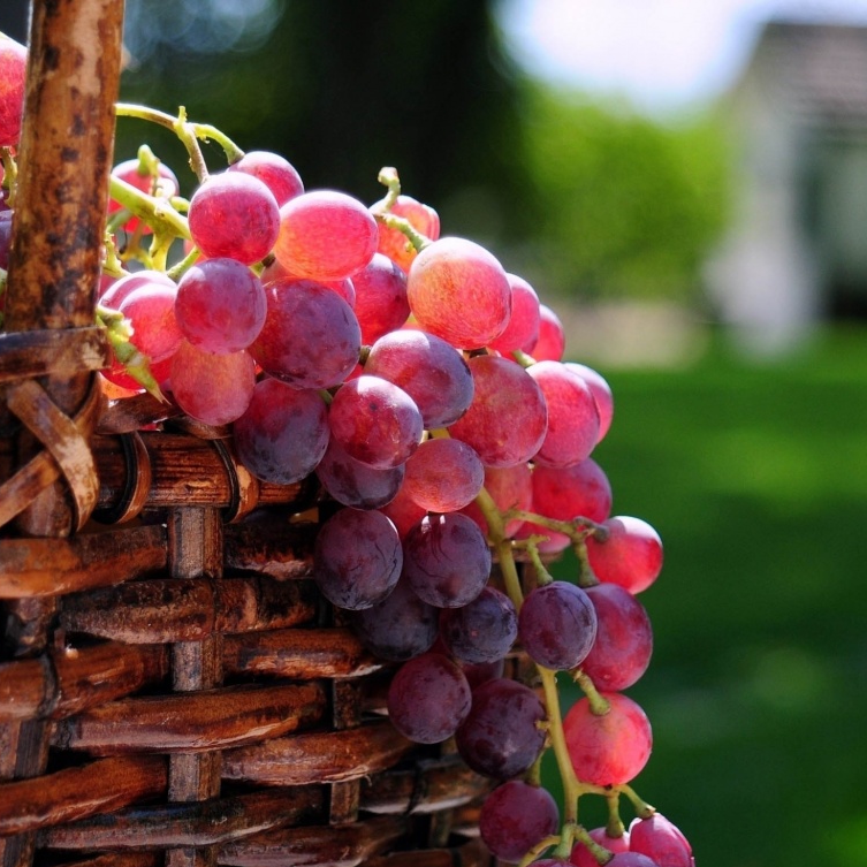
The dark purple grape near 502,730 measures 2.0 cm across.
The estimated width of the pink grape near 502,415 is 1.9 cm.
